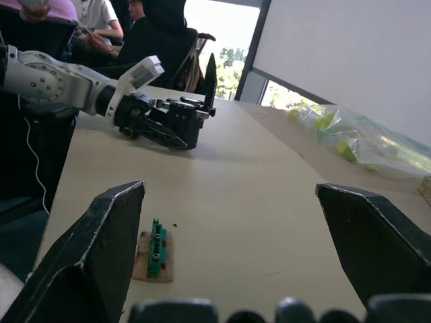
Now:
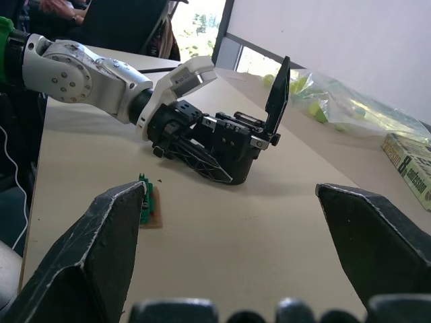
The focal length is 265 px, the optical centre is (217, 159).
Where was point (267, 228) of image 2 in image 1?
[289, 287]
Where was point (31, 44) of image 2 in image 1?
moved
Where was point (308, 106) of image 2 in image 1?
[335, 144]
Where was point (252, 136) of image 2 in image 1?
moved
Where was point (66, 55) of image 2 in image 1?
moved
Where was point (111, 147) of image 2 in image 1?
hidden
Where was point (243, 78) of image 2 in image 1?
[267, 112]
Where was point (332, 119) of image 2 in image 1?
[362, 159]
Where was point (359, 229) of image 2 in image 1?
on the gripper
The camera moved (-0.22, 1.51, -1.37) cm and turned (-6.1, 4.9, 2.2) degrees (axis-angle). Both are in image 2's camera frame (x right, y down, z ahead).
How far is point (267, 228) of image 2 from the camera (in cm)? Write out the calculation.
In image 1: (289, 287)
Lens distortion: small
With the camera's turn undone = (289, 287) rotated by (6.1, -4.9, -2.2) degrees = (267, 250)
Parallax in y = 250 - 228 = 22 px
Pixels from centre = 250 - 159 = 91 px
Depth = (focal length × move down - pixels from centre × move ahead) / parallax = (265 × 1.51 - 91 × (-1.37)) / 22 = (400.15 - (-124.67)) / 22 = 524.82 / 22 = 23.9 cm
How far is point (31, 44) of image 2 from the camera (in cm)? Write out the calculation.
In image 1: it moved, so can't triangulate
Estimated depth ≈ 26.0 cm
